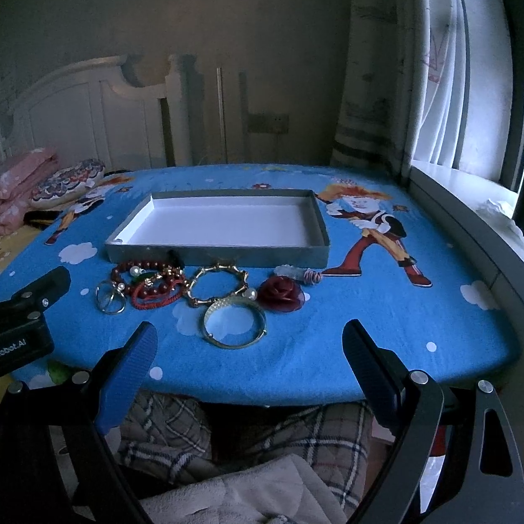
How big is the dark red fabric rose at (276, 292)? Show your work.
True span ~ 4.7 cm
Edge pixels: (258, 290), (303, 297)
Span in the image = sqrt((303 - 258)**2 + (297 - 290)**2) = 46 px
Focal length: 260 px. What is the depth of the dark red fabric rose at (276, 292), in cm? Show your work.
Distance from the camera = focal length * true span / span in the image = 260 * 4.7 / 46 = 26.6 cm
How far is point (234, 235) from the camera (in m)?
0.37
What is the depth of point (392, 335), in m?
0.22
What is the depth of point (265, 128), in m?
1.01
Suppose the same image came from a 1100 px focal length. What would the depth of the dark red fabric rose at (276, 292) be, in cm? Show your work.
Distance from the camera = focal length * true span / span in the image = 1100 * 4.7 / 46 = 112.4 cm
